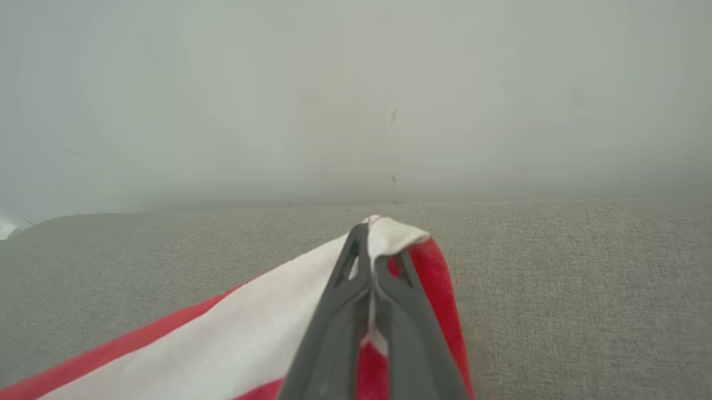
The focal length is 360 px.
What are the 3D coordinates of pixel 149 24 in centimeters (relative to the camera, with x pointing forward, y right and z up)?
(42.2, -23.0, 19.6)

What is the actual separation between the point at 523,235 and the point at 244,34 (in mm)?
346

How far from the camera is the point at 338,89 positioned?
398mm

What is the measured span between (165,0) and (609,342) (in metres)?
0.486

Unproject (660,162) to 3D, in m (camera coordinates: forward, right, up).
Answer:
(0.332, 0.307, 0.040)

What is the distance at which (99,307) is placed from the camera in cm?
29.9

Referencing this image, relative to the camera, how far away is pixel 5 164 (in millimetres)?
740

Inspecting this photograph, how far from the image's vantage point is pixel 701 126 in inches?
11.79

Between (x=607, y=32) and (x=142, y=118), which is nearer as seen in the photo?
(x=607, y=32)

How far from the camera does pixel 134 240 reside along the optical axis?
377mm

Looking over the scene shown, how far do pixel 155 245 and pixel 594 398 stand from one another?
1.199 feet

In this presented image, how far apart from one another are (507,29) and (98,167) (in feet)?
2.199

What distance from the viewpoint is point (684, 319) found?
136 millimetres

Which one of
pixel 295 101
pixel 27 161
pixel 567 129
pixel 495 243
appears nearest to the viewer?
pixel 495 243

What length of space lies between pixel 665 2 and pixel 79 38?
0.620 metres

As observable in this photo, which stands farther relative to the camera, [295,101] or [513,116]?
[295,101]

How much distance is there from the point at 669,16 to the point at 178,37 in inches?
18.67

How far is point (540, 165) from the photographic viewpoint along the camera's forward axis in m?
0.378

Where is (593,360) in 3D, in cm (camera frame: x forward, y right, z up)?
(13.7, 10.1, -6.8)

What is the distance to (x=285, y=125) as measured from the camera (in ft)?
1.491

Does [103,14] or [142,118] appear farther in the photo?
[142,118]

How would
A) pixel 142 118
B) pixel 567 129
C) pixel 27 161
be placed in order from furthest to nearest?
1. pixel 27 161
2. pixel 142 118
3. pixel 567 129

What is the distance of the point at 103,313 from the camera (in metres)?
0.289
